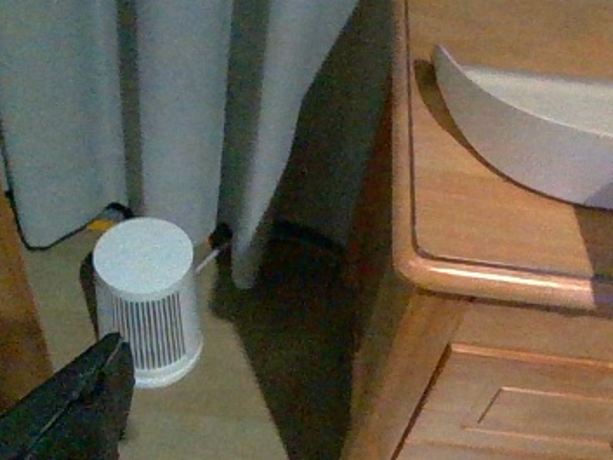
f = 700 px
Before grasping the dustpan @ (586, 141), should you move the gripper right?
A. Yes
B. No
A. Yes

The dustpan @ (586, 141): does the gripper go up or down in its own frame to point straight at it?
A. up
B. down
B. down

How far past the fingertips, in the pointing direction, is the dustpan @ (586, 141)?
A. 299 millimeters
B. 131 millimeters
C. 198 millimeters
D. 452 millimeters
A. 299 millimeters

